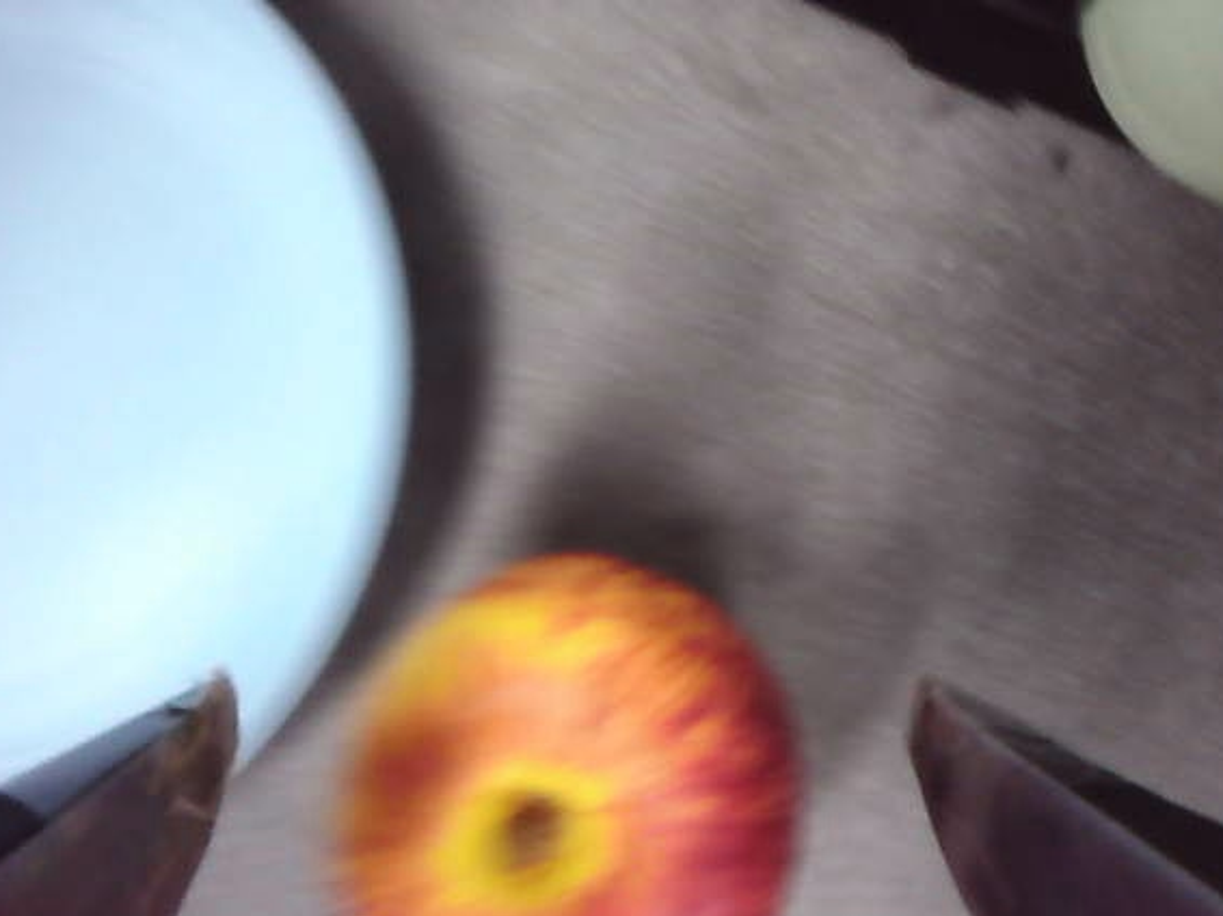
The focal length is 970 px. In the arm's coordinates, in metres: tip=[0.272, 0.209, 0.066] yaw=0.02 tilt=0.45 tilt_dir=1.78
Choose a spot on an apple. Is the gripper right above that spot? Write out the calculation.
Apple: at (569, 793)
Going straight down, the gripper lands at: (578, 703)
Gap right in the image ≈ -0.001 m
Gap up in the image ≈ -0.012 m
Image right, in the arm's axes = (cos(yaw), sin(yaw)) = (cos(0.02), sin(0.02)) = (1.000, 0.020)
Image up, in the arm's axes = (-sin(yaw), cos(yaw)) = (-0.020, 1.000)
Move = gap right × image right + gap up × image up = -0.001 × (1.000, 0.020) + (-0.012) × (-0.020, 1.000) = (-0.001, -0.012) m
Goal = tip + move = (0.272, 0.209) + (-0.001, -0.012) = (0.271, 0.197) m
Length of the move = √((-0.001)² + (-0.012)²) = 0.012 m
Lined up (within 0.02 m)? 0.012 < 0.02, so yes
